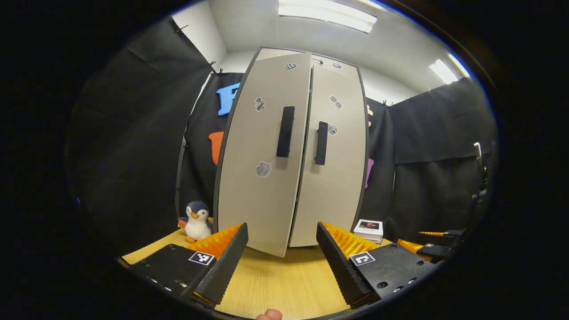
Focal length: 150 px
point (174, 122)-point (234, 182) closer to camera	point (234, 182)
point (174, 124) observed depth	716 millimetres
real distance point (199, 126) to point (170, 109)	306 millimetres
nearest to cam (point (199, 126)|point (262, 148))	point (262, 148)
